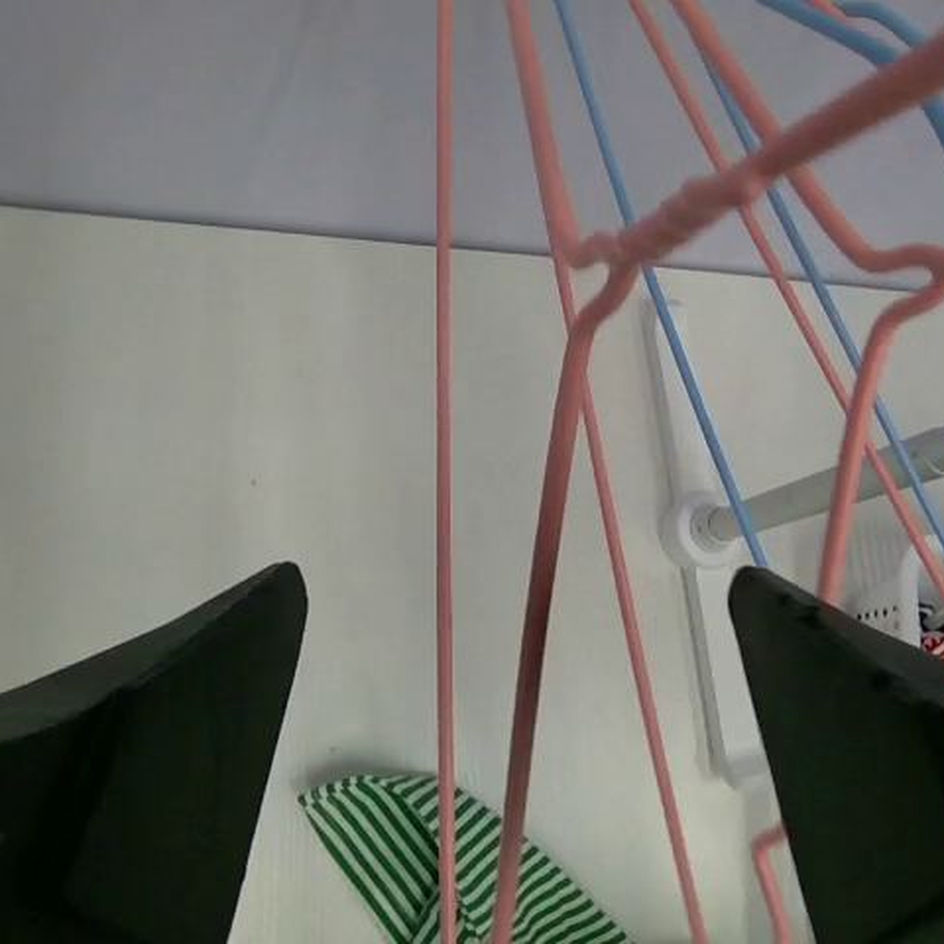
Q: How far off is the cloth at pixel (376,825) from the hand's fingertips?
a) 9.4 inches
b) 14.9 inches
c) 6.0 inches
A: b) 14.9 inches
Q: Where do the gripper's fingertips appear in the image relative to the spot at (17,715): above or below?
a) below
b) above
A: b) above
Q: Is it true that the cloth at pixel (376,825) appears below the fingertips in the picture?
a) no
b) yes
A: b) yes
